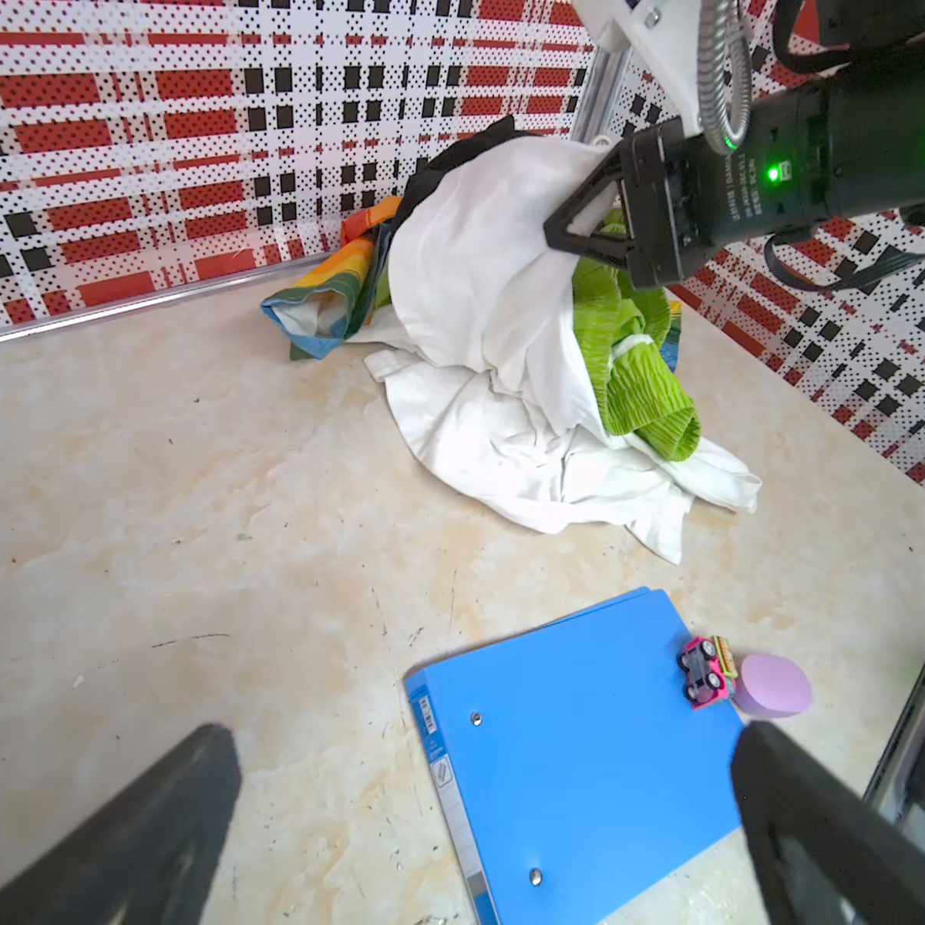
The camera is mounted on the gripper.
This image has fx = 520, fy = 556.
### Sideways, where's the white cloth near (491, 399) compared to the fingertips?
Right: 14 millimeters

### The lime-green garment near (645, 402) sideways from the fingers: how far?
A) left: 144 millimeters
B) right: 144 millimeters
B) right: 144 millimeters

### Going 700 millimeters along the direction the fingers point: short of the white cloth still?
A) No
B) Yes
A) No

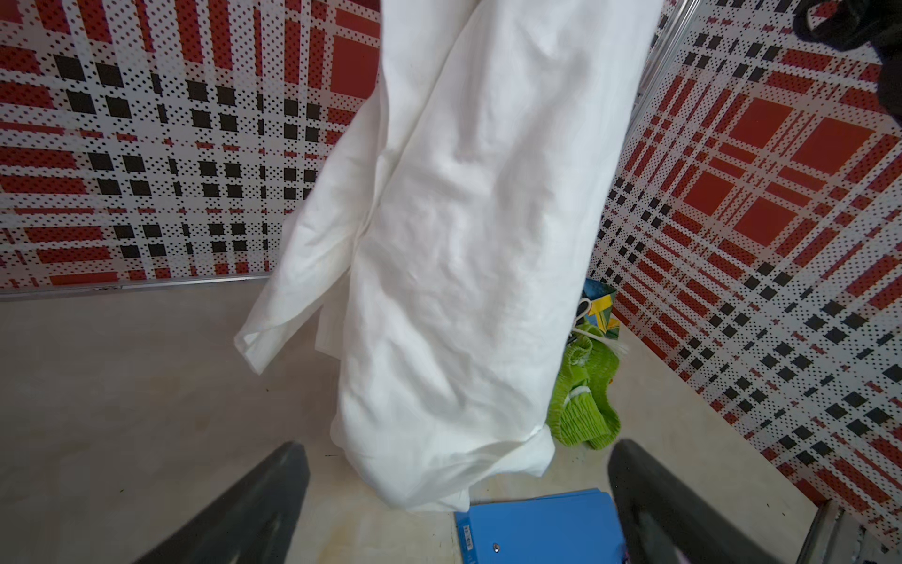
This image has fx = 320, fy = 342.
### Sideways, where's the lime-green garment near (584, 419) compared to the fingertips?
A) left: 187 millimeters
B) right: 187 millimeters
B) right: 187 millimeters

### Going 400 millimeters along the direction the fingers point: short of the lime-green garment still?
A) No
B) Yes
A) No

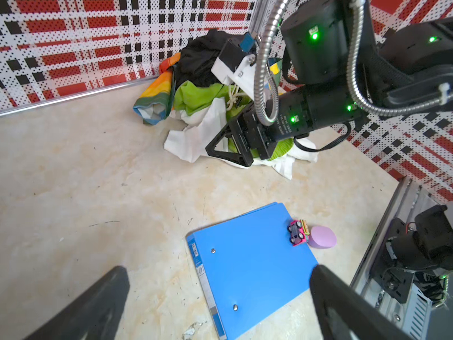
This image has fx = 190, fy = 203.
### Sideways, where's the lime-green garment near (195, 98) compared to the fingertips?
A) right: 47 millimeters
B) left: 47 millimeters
B) left: 47 millimeters

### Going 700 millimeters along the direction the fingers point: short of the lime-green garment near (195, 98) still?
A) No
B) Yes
A) No

